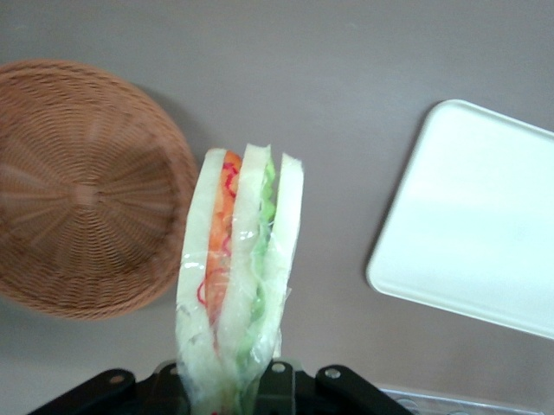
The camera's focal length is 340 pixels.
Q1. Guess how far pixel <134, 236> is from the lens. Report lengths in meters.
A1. 0.426 meters

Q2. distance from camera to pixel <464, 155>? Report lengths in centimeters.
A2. 42.9 centimeters

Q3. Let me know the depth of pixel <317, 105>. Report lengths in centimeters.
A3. 40.9 centimeters

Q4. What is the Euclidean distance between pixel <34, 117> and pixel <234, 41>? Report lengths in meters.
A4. 0.246 meters

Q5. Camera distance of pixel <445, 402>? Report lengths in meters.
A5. 0.521 meters

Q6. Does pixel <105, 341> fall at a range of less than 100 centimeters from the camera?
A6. yes

